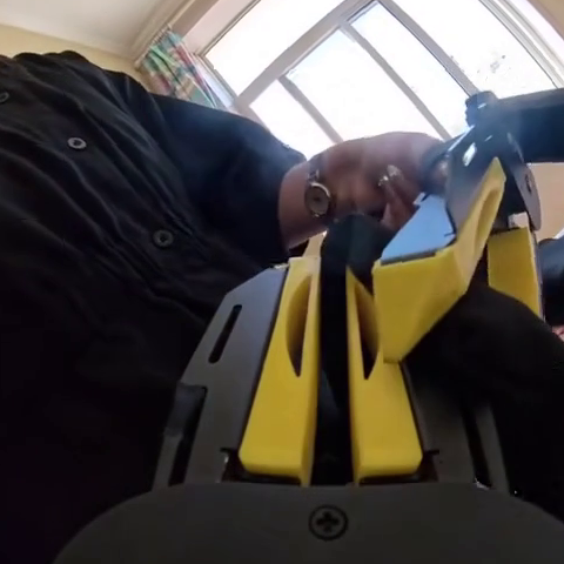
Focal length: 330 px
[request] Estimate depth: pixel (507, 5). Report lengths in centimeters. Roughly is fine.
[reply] 127 cm
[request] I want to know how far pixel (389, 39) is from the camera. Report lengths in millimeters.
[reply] 1717 mm
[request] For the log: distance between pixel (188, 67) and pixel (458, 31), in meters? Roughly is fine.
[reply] 1.87 m
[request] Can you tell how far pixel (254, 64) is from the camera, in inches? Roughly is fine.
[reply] 87 in
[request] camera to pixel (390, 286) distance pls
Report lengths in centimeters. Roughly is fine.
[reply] 8 cm
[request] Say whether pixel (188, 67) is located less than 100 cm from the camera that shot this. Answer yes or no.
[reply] no
